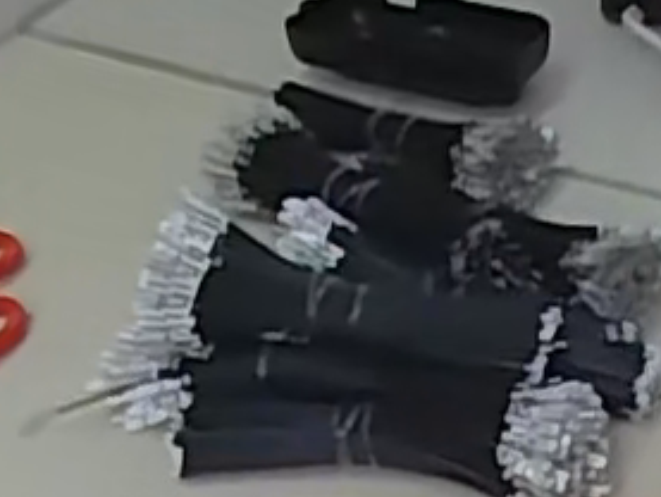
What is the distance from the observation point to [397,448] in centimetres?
43.9

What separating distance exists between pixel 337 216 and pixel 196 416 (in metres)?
0.092

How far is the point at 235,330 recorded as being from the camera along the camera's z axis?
1.520ft

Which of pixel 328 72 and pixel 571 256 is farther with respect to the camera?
pixel 328 72

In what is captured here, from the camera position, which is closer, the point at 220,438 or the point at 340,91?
the point at 220,438

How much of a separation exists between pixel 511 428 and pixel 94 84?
0.323 m

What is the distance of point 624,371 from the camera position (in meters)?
0.442

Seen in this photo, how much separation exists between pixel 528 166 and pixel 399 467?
143 mm

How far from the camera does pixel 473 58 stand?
0.614 meters

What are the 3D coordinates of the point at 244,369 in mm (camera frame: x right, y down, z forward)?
(-27, 38, 468)

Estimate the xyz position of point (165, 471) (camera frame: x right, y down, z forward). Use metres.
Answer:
(-0.051, 0.069, 0.455)

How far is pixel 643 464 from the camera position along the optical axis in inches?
17.04

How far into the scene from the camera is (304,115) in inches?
23.09

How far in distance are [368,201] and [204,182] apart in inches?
3.06

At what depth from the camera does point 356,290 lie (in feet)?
1.507

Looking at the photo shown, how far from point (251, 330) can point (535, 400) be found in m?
0.097

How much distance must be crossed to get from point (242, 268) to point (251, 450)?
57mm

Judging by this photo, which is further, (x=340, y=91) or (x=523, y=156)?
(x=340, y=91)

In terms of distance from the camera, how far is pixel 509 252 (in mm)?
491

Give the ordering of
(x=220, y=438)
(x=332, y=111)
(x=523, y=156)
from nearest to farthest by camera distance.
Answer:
(x=220, y=438) → (x=523, y=156) → (x=332, y=111)

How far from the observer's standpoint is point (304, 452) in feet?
1.459

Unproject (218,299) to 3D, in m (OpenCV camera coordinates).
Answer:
(-0.035, 0.016, 0.461)

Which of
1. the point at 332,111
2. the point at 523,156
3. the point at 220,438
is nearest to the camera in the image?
the point at 220,438
